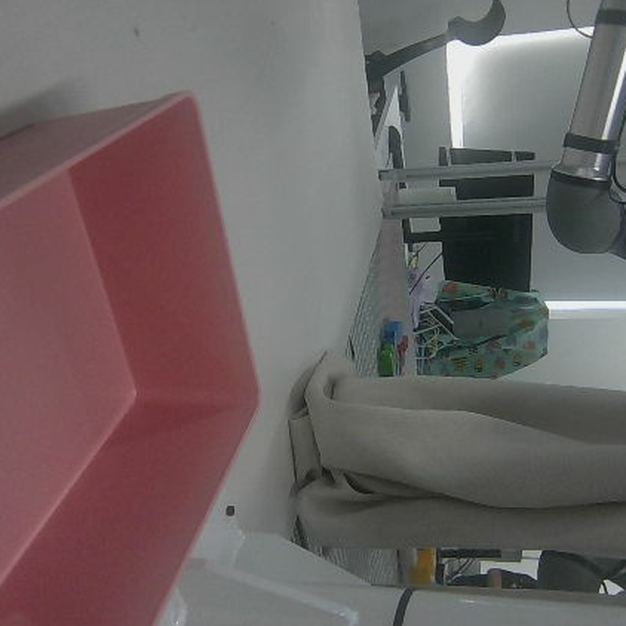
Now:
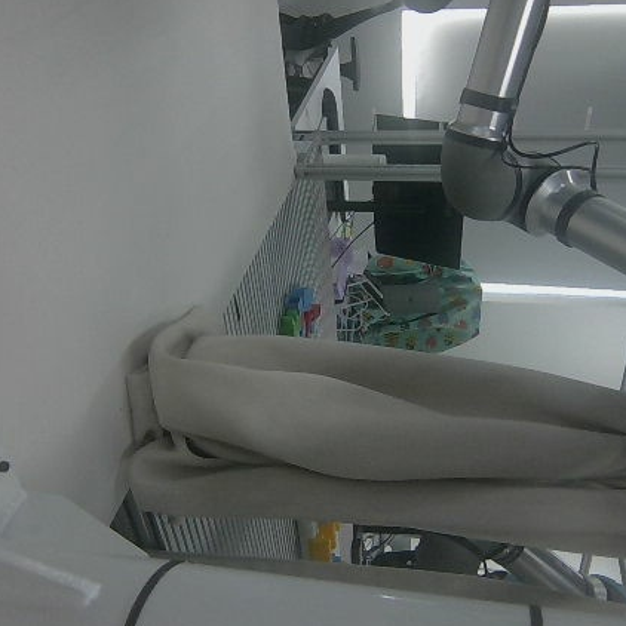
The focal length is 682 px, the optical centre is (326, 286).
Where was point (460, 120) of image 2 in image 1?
[564, 163]
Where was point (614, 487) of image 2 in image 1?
out of view
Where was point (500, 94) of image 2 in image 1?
[603, 137]
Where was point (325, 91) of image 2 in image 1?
[390, 128]
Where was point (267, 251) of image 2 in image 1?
[368, 291]
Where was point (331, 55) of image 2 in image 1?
[391, 93]
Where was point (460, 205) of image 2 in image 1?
[565, 241]
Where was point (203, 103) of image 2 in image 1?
[323, 164]
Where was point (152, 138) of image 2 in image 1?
[295, 204]
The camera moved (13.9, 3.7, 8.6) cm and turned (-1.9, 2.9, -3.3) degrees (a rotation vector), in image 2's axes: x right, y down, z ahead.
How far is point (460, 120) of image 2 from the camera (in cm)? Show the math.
Match in image 1: (564, 163)
Lens distortion: small
Corrected for the turn = (564, 163) rotated by (1.9, -2.9, 3.3) degrees = (534, 155)
Shift in x = 534 - 460 = 74 px
Pixels from centre = 534 - 326 = 208 px
Depth = (focal length * move right - pixels from centre * move ahead) / shift = (682 * 13.9 - 208 * 8.6) / 74 = (9479.8 - 1788.8) / 74 = 7691 / 74 = 103.9 cm
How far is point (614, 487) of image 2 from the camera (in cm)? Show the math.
Match in image 1: out of view, so can't triangulate
Depth by eye ≈ 81.2 cm
